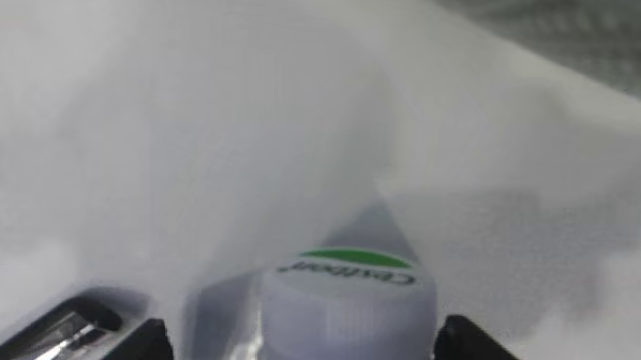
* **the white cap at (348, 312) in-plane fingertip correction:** 8 mm to the right and 22 mm up.
